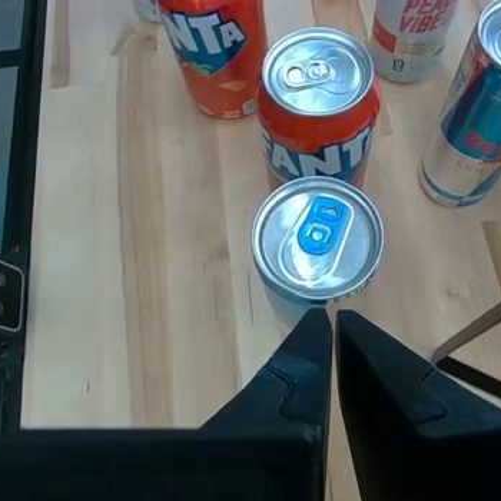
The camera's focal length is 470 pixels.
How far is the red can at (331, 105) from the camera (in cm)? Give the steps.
Physical size ≈ 5.9 cm
Opposite edges: (259, 107), (379, 105)
Apparent size = √((379 - 259)² + (107 - 105)²) = 120 px
Distance from the camera = focal length · physical size / apparent size = 470 · 5.9 / 120 = 23.1 cm
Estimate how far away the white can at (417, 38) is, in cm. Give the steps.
Physical size ≈ 5.3 cm
Opposite edges: (372, 30), (444, 44)
Apparent size = √((444 - 372)² + (44 - 30)²) = 73 px
Distance from the camera = focal length · physical size / apparent size = 470 · 5.3 / 73 = 34.1 cm
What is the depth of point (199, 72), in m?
0.311
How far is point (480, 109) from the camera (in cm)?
23.6
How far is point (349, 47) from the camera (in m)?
0.229
